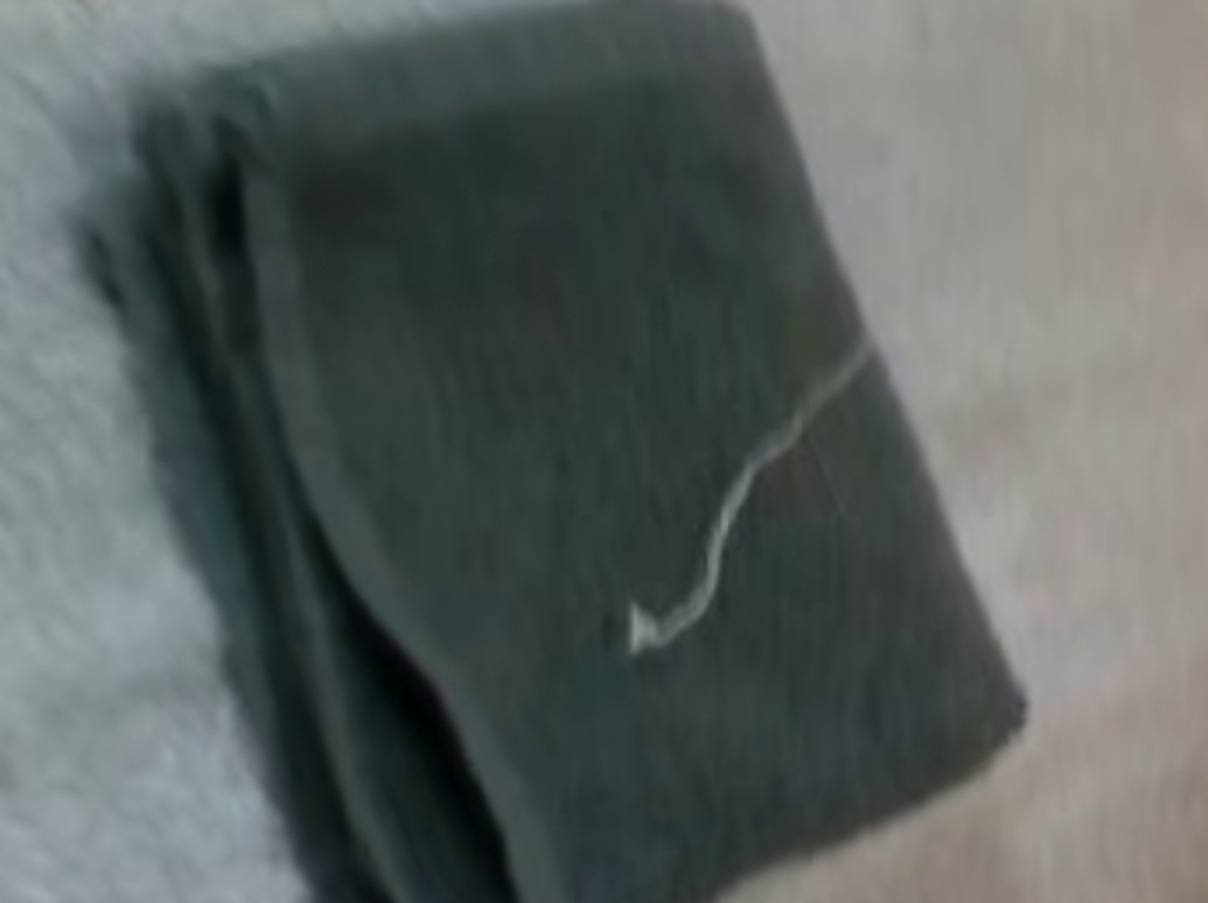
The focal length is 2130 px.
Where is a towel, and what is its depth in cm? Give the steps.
Position in the image: (547, 477)
Opposite edges: (394, 40), (703, 900)
Size in the image = sqrt((703 - 394)**2 + (900 - 40)**2) = 914 px
Physical size ~ 14.5 cm
Distance from the camera = focal length * physical size / size in the image = 2130 * 14.5 / 914 = 33.8 cm
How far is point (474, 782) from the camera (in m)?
0.31
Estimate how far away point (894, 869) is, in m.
0.41
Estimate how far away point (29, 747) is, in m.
0.29
